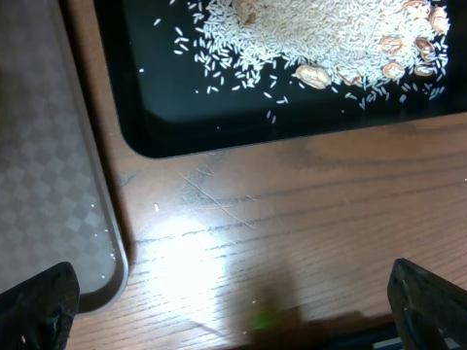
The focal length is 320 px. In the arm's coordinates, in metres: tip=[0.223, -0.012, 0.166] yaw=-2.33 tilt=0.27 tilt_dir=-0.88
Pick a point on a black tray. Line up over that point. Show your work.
Black tray: pixel (178, 122)
Going straight down, the gripper lands at: (221, 180)
Gap right in the picture ~ -0.035 m
Gap up in the picture ~ 0.049 m
Picture right, in the arm's axes = (cos(yaw), sin(yaw)) = (cos(-2.33), sin(-2.33)) = (-0.688, -0.725)
Picture up, in the arm's axes = (-sin(yaw), cos(yaw)) = (0.725, -0.688)
Move = gap right * picture right + gap up * picture up = -0.035 * (-0.688, -0.725) + 0.049 * (0.725, -0.688) = (0.060, -0.008) m
New position = tip + move = (0.223, -0.012) + (0.060, -0.008) = (0.283, -0.020) m
Distance to move = sqrt(0.060**2 + (-0.008)**2) = 0.061 m
Lined up to begin with (within 0.02 m)? 0.061 >= 0.02, so no
